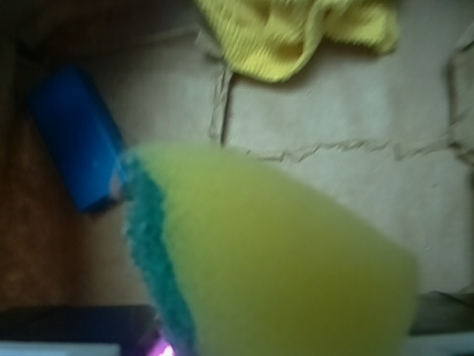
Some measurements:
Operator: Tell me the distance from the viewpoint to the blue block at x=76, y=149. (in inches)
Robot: Looks like 5.6in.
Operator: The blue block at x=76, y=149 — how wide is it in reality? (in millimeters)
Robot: Roughly 33mm.
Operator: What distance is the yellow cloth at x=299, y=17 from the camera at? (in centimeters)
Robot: Around 11.7cm.
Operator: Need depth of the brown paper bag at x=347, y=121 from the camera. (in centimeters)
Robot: Looks like 14.2cm.
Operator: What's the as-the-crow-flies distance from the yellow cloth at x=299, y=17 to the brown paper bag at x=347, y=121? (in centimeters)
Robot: approx 4.9cm
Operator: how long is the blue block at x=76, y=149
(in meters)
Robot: It's 0.066m long.
